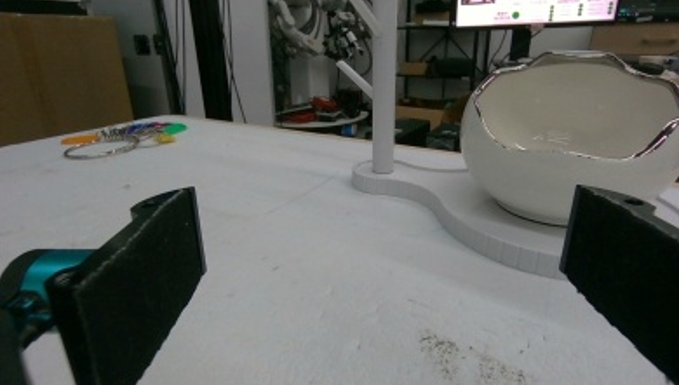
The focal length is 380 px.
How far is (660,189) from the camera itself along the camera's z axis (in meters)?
0.213

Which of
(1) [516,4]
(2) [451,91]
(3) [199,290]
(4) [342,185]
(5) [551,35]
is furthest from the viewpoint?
(2) [451,91]

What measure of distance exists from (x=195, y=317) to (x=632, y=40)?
8.142 ft

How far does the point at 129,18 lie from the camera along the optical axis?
2107 mm

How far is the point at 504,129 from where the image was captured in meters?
0.305

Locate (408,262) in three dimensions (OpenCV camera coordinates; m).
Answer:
(0.043, 0.044, 0.240)

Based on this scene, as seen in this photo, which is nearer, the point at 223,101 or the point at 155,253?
the point at 155,253

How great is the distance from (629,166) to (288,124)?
2893mm

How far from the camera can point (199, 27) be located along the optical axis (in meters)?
1.330

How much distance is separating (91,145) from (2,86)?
150.6 centimetres

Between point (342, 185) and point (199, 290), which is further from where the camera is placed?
point (342, 185)

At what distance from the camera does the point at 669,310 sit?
70 millimetres

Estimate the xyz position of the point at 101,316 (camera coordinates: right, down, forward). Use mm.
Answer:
(-36, 19, 57)

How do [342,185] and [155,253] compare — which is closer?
[155,253]

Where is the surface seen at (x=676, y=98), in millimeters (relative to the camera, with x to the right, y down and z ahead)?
(209, -58, 231)

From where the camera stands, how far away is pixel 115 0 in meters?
2.099

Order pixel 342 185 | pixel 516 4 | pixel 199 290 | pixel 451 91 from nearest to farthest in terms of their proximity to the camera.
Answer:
pixel 199 290
pixel 342 185
pixel 516 4
pixel 451 91

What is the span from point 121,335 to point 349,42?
3268mm

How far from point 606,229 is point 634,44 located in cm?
246.2

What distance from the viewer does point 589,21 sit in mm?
1434

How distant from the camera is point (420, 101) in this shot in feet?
9.673

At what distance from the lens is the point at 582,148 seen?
28.4 cm

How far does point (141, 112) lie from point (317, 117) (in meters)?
1.356
